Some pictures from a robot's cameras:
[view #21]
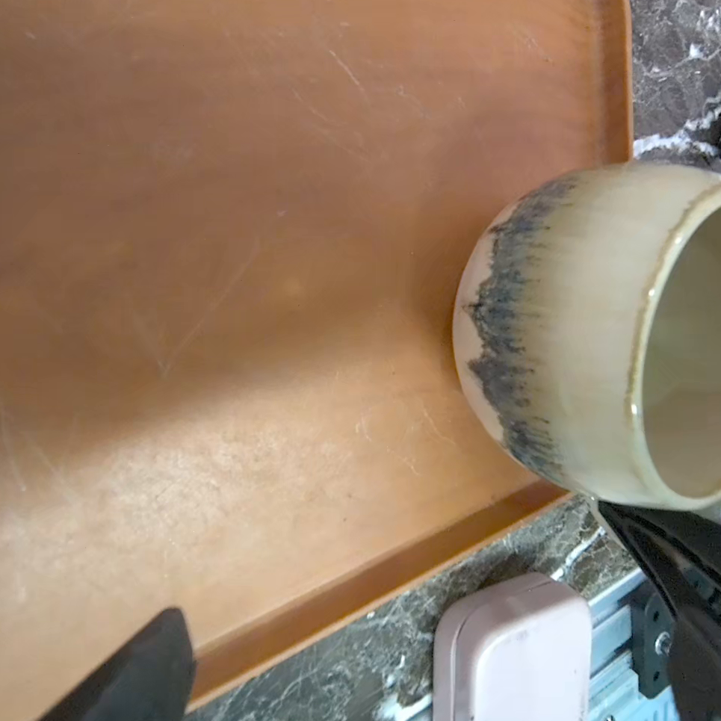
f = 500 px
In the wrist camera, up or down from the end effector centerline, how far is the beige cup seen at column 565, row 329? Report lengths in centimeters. Nudge it 3.4 cm up.
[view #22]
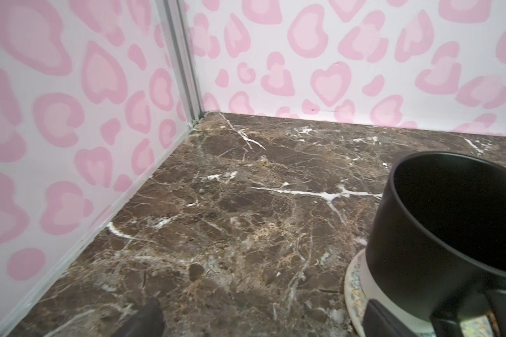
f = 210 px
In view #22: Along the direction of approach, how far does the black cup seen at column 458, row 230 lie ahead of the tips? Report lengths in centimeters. 6.7 cm forward.
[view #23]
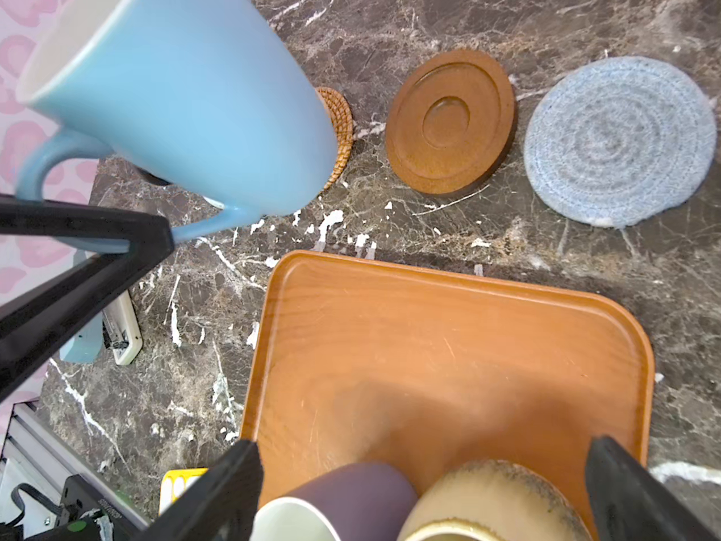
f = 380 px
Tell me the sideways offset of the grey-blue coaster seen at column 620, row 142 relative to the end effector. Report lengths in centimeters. Close to 12.5 cm to the right.
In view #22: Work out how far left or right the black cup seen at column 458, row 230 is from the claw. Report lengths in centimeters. 14.9 cm to the right.
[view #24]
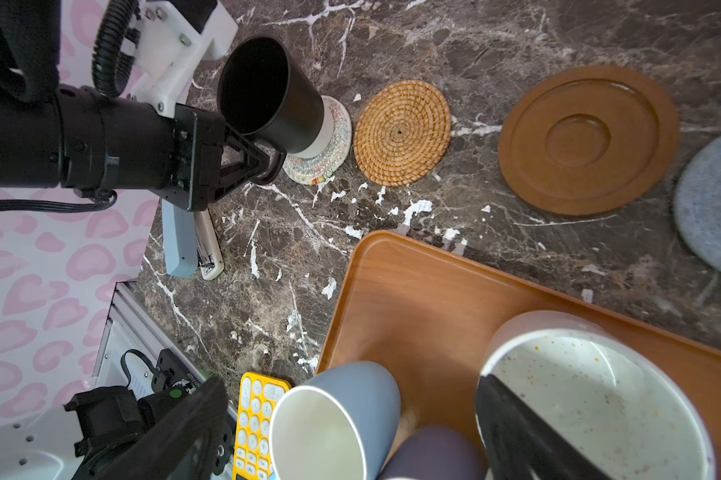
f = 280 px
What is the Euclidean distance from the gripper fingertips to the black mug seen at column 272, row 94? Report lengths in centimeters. 31.2 cm from the fingertips.
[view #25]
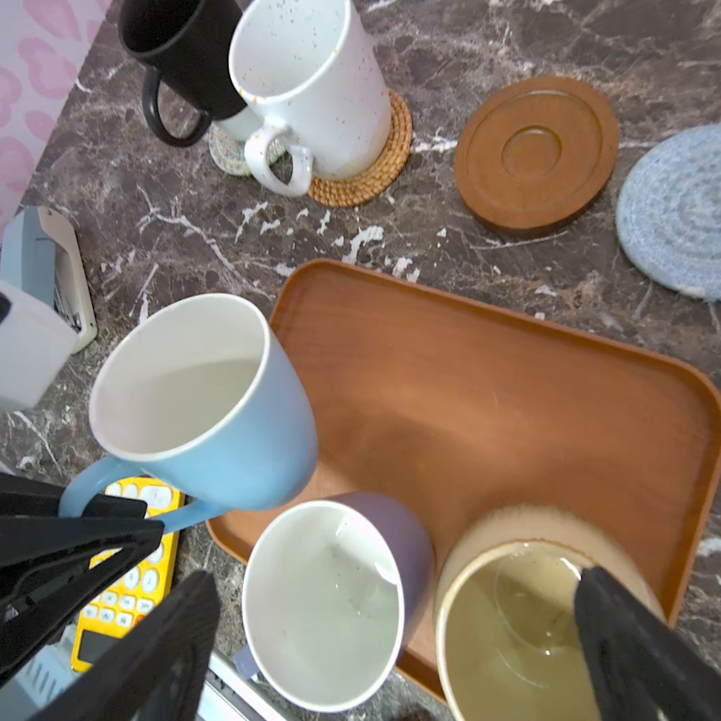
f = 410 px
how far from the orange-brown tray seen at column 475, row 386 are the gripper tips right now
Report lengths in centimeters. My estimate: 19.0 cm.
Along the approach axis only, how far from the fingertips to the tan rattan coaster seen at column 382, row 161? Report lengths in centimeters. About 30.0 cm.
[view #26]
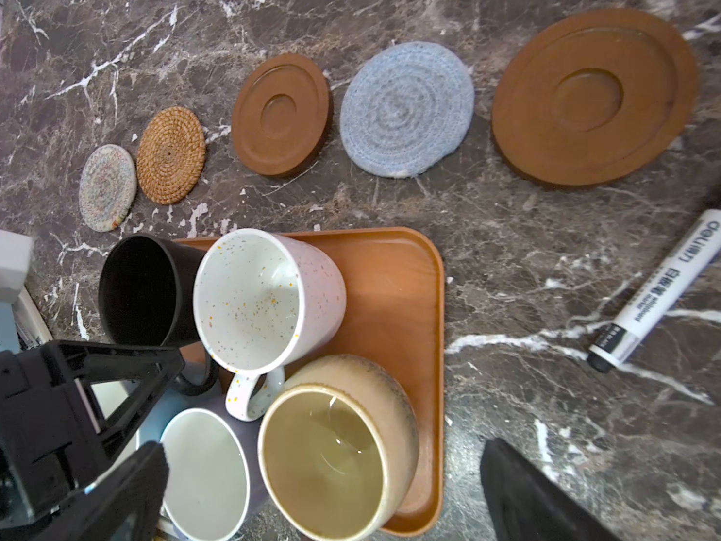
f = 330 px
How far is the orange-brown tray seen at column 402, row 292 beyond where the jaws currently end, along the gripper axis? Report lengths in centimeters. 16.9 cm in the pointing direction.
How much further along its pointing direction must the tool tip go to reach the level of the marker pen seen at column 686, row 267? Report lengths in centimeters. Approximately 11.0 cm.
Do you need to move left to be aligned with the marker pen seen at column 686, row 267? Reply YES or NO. NO
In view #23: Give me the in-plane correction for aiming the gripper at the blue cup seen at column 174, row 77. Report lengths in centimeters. That's 8.3 cm to the left and 7.7 cm up.
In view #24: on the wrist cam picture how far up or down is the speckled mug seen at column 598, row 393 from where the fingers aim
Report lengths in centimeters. 9.4 cm down in the tool frame.
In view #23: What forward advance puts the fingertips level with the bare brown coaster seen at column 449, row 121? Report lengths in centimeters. Roughly 24.6 cm ahead of the tips.
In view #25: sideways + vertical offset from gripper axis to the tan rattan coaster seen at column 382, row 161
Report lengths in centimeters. 1.0 cm to the left and 7.6 cm up, roughly.
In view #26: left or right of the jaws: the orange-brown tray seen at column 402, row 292 That's right.
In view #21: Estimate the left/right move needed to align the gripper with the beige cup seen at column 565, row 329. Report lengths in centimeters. Close to 3.6 cm to the right.
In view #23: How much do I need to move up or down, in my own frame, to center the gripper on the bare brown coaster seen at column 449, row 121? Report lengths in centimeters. About 3.3 cm up.
